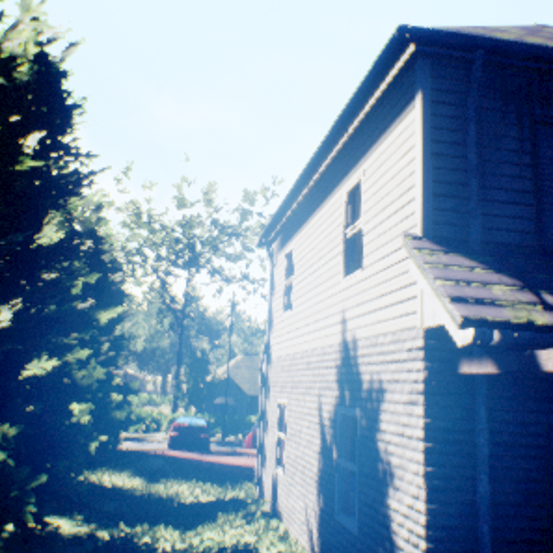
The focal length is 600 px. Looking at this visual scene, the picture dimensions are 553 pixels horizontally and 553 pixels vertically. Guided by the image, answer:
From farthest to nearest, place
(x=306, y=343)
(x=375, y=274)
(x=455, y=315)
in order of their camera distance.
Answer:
(x=306, y=343), (x=375, y=274), (x=455, y=315)

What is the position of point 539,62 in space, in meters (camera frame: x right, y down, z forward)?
(3.15, -2.59, 7.07)

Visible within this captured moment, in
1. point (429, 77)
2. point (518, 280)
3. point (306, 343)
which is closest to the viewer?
point (518, 280)

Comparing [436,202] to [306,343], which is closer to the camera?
[436,202]

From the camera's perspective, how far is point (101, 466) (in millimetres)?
19937

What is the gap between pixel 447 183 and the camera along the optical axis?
22.6 ft

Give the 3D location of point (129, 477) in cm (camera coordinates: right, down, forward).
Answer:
(-452, 609, 1865)

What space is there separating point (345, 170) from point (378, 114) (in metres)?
1.66

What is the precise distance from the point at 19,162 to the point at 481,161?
251 inches

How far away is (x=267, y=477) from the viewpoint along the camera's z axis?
14.9 metres

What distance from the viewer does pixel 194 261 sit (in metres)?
51.6

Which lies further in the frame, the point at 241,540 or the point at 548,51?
the point at 241,540

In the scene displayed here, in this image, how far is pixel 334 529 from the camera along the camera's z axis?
9144mm

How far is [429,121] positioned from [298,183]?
5.07 m

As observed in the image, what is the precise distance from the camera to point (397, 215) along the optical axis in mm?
7498

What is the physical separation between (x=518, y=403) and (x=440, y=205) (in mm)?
2295

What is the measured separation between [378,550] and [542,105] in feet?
18.8

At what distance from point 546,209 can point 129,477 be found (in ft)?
51.0

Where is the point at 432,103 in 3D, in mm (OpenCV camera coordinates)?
(1867, -2091, 7039)

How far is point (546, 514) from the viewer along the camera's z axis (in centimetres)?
644

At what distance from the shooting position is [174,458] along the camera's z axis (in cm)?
2067

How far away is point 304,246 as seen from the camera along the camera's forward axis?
42.0ft
